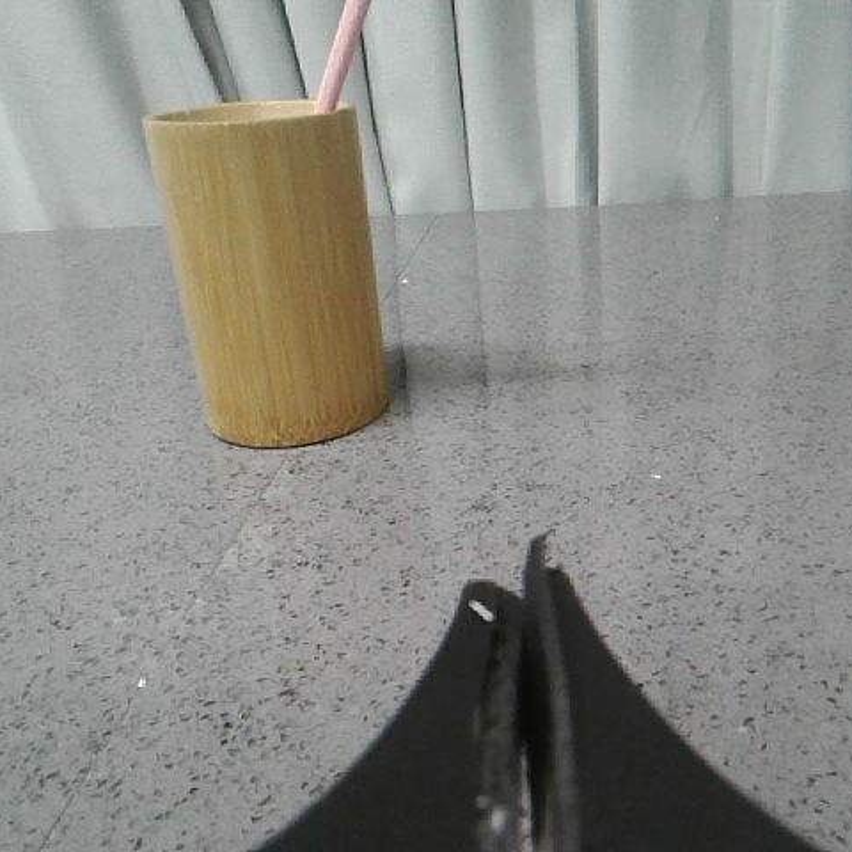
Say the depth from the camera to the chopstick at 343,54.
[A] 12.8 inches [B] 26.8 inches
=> A
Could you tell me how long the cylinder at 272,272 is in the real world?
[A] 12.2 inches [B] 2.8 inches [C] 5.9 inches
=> C
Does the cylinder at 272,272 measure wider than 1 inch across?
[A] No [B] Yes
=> B
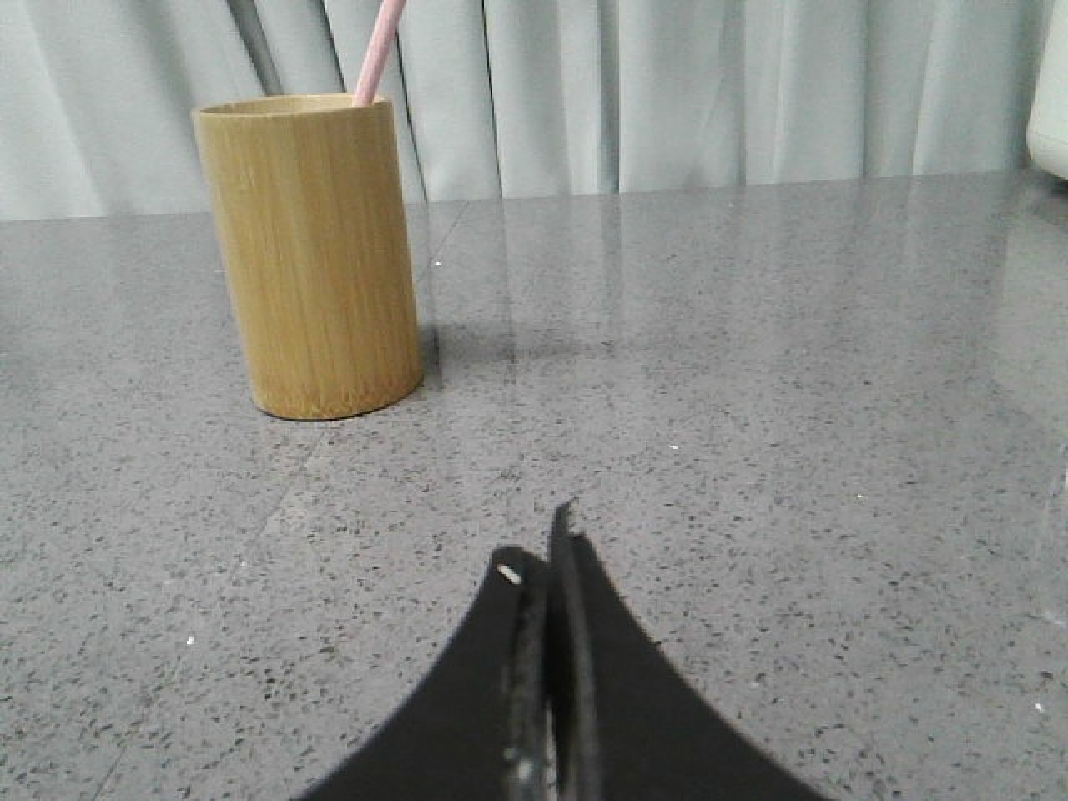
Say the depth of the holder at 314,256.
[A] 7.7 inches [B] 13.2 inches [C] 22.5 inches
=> B
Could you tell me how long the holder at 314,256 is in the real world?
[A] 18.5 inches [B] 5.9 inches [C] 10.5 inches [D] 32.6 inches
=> B
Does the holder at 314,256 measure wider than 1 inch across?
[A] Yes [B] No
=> A
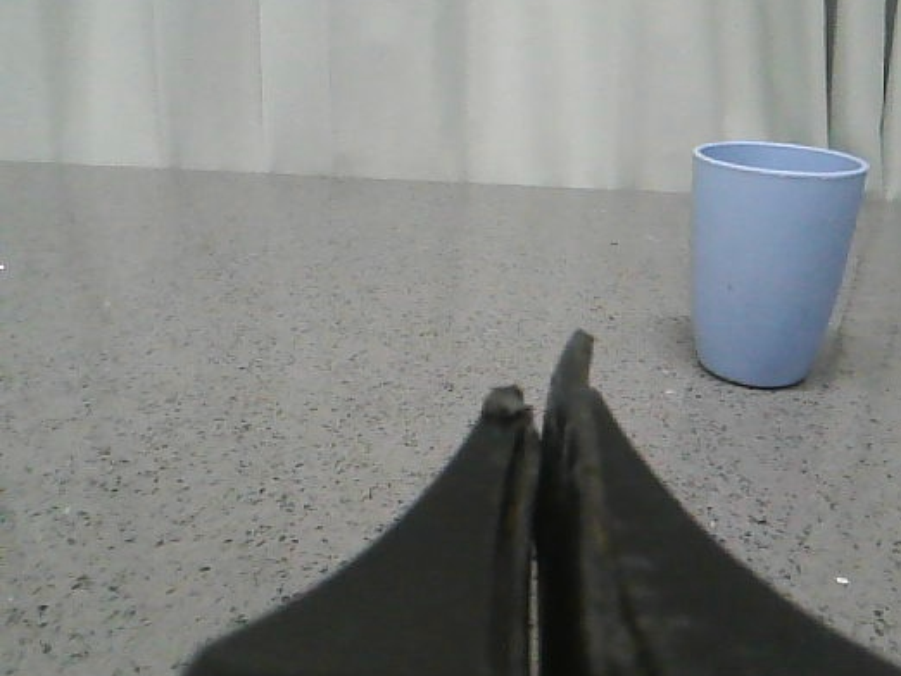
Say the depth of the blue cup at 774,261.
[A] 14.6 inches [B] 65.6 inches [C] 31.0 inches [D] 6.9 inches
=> A
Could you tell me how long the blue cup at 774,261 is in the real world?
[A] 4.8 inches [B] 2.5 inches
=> A
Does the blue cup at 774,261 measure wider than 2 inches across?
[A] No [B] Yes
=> B
